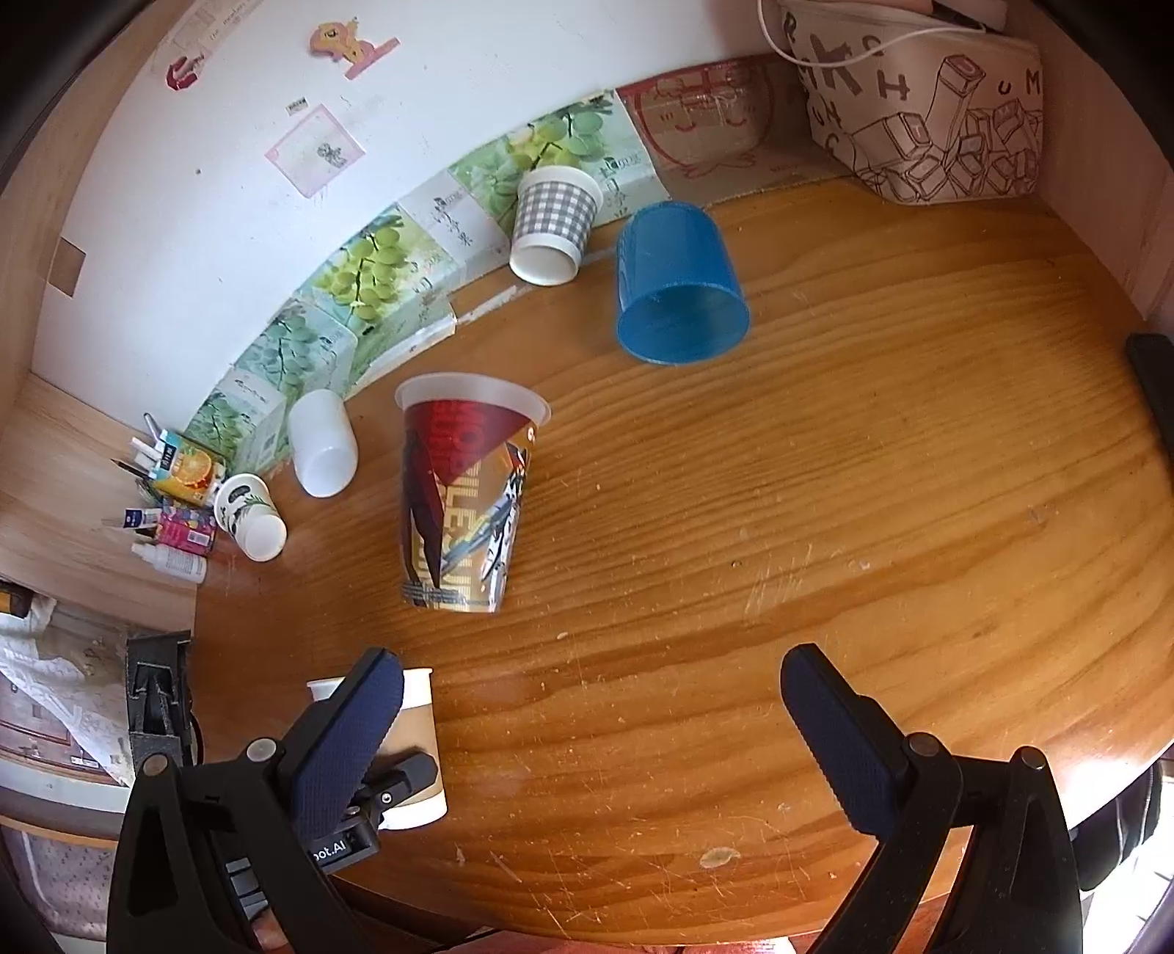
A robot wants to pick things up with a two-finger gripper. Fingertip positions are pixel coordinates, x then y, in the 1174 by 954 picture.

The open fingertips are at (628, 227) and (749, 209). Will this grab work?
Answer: No

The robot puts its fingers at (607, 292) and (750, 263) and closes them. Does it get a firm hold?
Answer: Yes

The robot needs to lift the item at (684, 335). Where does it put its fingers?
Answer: [[608, 292], [747, 259]]

